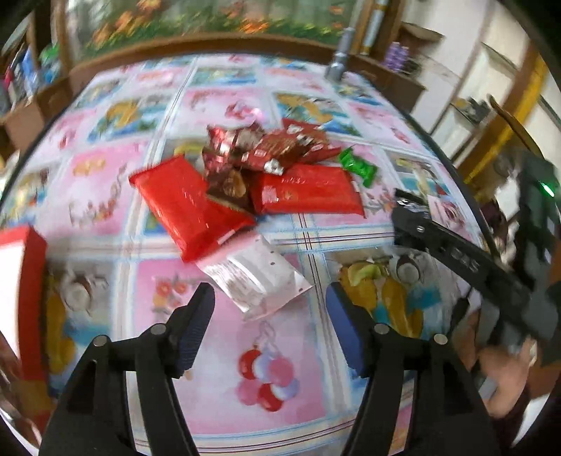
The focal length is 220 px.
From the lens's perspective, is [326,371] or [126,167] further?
[126,167]

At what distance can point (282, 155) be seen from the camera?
18.5cm

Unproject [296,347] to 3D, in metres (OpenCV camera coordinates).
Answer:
(0.018, 0.078, 0.127)

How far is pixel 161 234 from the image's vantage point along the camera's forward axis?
15.7 centimetres

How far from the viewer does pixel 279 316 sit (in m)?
0.138

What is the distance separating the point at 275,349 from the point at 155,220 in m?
0.136

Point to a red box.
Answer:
(21, 274)

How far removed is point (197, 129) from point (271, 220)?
0.153 m

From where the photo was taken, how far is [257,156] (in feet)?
0.606

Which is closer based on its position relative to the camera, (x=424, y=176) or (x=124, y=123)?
(x=124, y=123)

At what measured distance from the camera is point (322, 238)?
0.580 ft

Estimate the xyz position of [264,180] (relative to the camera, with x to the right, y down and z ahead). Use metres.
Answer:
(-0.004, -0.041, 0.180)

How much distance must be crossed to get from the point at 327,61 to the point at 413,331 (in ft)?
4.776

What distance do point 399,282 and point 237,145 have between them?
7.71 inches

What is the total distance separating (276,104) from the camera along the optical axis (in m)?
0.292

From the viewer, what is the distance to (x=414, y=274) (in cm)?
17.0

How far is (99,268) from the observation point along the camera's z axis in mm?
132

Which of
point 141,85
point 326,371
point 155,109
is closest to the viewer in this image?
point 326,371
